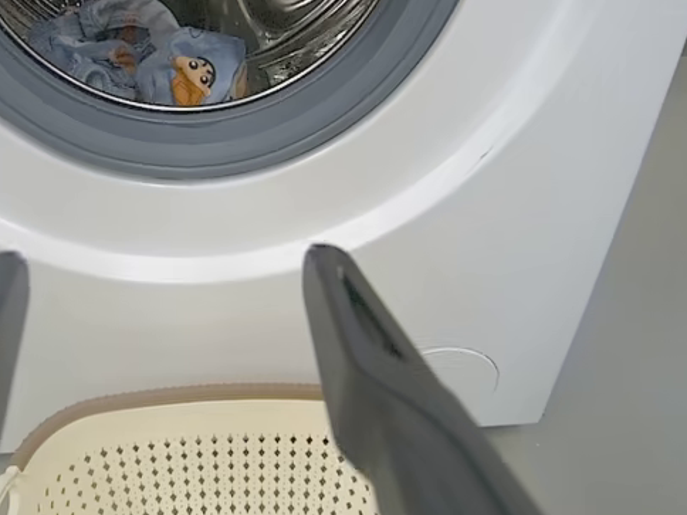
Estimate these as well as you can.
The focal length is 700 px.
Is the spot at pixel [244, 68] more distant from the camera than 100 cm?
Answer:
no
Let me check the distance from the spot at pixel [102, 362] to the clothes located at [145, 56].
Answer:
~25.2 cm
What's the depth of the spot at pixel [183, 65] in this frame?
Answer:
~52.7 cm
